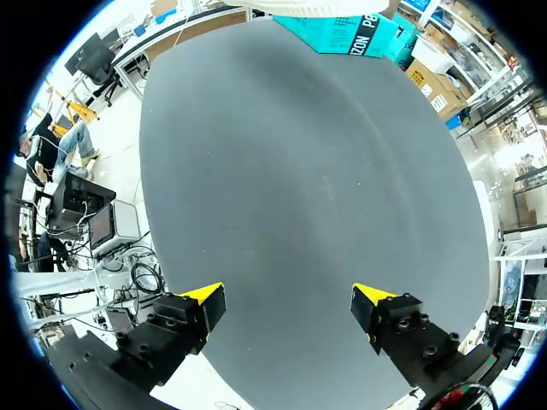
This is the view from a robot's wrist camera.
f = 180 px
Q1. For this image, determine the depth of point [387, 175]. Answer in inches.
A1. Roughly 9.8in from the viewpoint.

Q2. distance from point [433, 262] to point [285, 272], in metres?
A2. Just about 0.265m.

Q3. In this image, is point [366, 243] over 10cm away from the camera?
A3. yep

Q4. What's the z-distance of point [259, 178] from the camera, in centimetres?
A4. That's 23.4cm.

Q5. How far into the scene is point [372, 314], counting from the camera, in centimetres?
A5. Point [372, 314] sits about 7.0cm away.

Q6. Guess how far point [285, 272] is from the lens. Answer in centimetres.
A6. 21.8cm from the camera.

